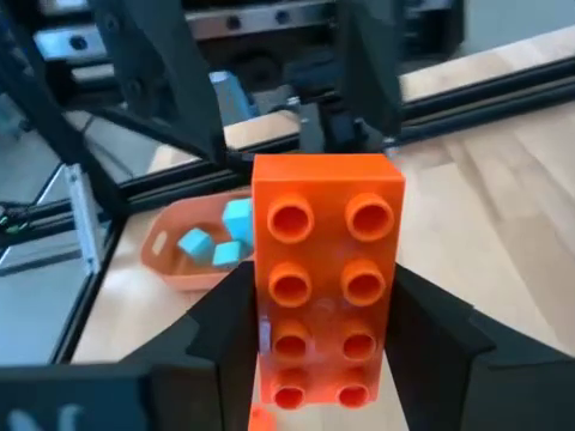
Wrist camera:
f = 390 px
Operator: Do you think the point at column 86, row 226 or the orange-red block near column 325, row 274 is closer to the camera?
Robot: I'd say the orange-red block near column 325, row 274.
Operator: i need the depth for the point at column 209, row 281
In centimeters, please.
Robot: About 41.4cm.
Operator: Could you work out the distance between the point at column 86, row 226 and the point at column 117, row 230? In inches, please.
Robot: Best guess: 2.0in.
